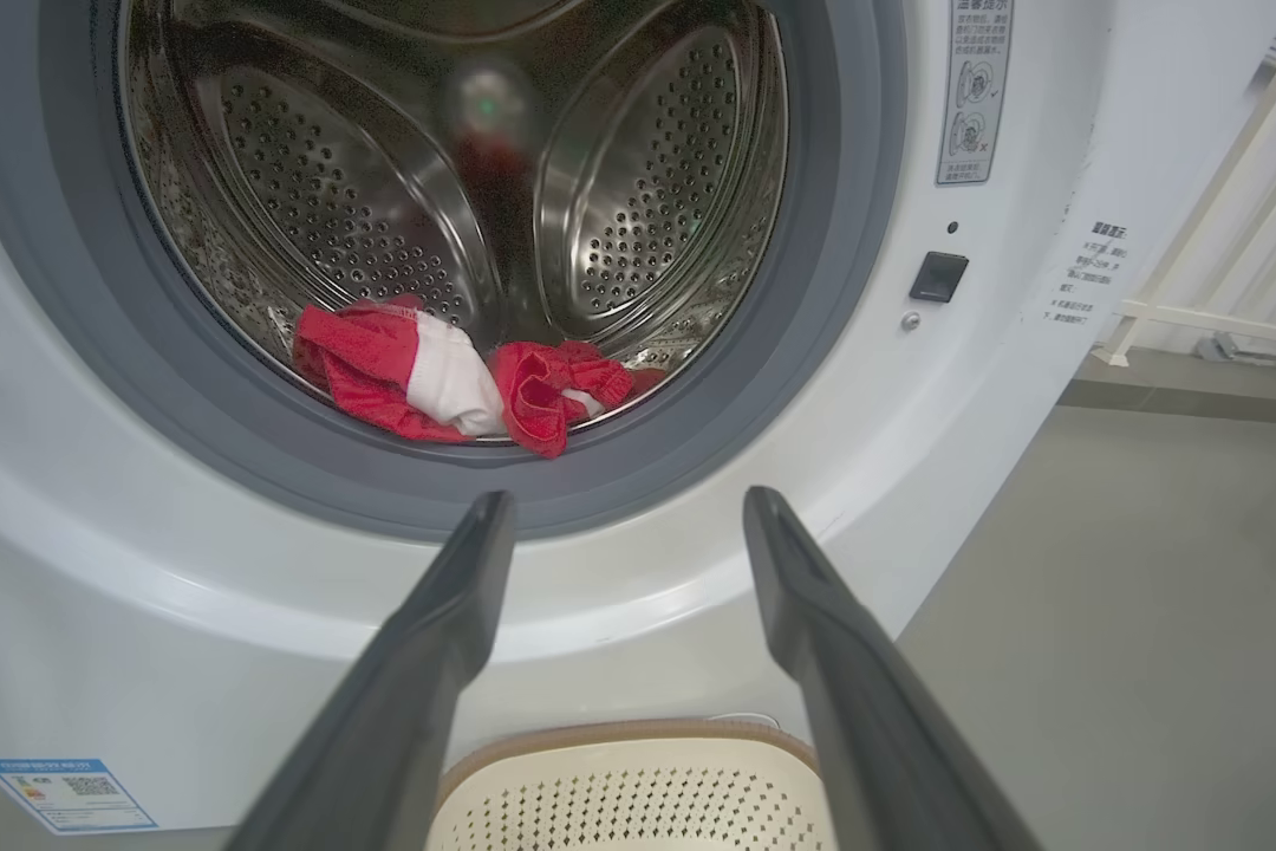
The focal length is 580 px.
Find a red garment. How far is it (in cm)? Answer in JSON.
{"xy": [540, 374], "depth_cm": 34.2}
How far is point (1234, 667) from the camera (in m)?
0.785
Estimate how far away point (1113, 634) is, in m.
0.800
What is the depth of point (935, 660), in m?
0.708
